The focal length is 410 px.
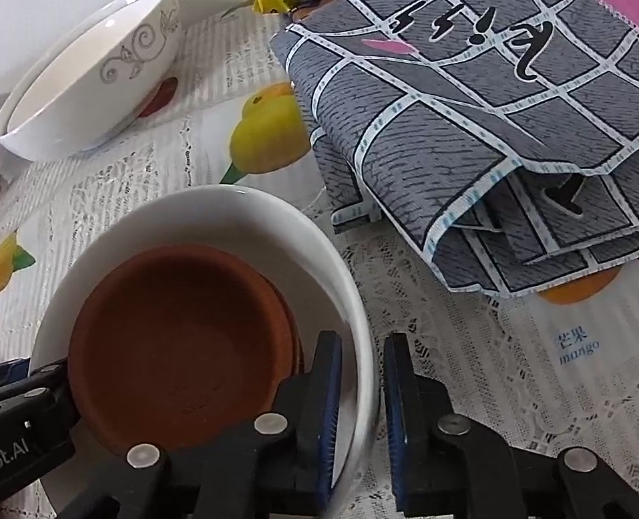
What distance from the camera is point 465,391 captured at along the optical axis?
13.0 centimetres

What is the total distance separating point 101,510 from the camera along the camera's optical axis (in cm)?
5.7

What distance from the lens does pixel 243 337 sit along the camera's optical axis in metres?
0.13

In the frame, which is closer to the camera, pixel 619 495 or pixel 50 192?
pixel 619 495

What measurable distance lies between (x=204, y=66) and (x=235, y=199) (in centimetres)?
22.2

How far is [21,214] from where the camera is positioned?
29.2 centimetres

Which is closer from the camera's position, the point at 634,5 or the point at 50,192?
the point at 634,5

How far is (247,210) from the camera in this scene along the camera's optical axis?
131 millimetres

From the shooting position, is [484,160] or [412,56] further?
[412,56]

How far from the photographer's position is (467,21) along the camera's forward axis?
166 mm

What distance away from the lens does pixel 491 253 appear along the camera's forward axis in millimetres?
128

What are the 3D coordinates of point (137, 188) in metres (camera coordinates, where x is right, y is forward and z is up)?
(-0.115, 0.238, 0.043)

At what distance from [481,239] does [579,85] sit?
91mm

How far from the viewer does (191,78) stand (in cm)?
29.2

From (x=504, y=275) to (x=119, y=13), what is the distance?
405mm

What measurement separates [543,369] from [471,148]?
0.266ft

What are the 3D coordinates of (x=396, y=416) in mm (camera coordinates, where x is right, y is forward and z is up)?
(16, 82, -33)

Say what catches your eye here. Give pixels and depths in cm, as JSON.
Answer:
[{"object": "large white bowl", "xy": [87, 87], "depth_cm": 22.1}, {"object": "folded grey cloth", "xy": [555, 106], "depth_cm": 13.7}]
